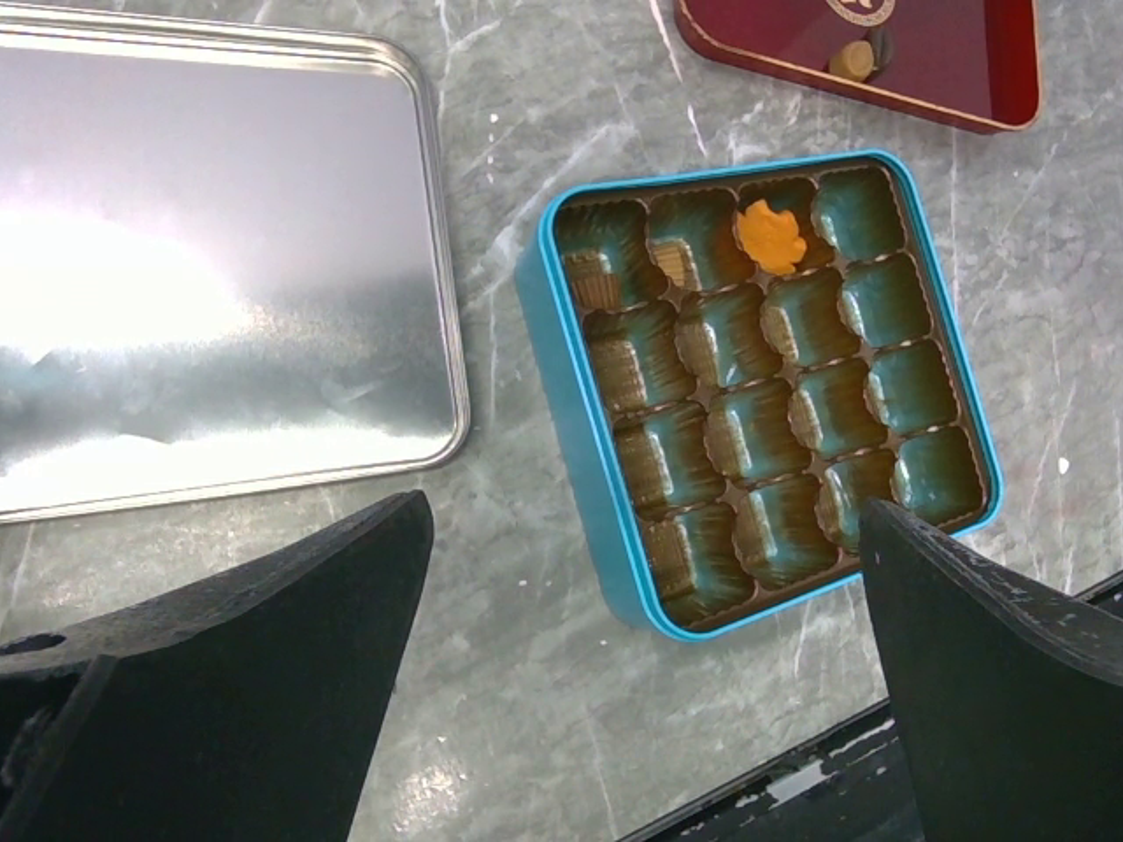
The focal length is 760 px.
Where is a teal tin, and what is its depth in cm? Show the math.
Position in the image: (758, 376)
Opposite edges: (697, 173), (819, 592)
Size in the image = √((819 - 697)² + (592 - 173)²) = 436 px
Physical size ≈ 18.3 cm
Distance from the camera = focal length × physical size / size in the image = 760 × 18.3 / 436 = 31.9 cm
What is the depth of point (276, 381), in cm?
29.6
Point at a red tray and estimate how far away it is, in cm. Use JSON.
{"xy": [960, 74], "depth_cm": 45.8}
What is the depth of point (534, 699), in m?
0.316
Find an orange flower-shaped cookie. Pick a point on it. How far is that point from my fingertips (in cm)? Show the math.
Where the fingertips would meet: pixel (640, 515), depth ≈ 14.9 cm
Orange flower-shaped cookie: pixel (769, 235), depth ≈ 35.0 cm
Ahead = object depth - fingertip depth = 35.0 - 14.9 = 20.1 cm
Right of the fingertips ≈ 5.1 cm
Down from the fingertips ≈ -10.5 cm
Total distance = √(ahead² + right² + down²) = √(20.1² + 5.1² + (-10.5)²) = 23.2 cm
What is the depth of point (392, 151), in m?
0.325
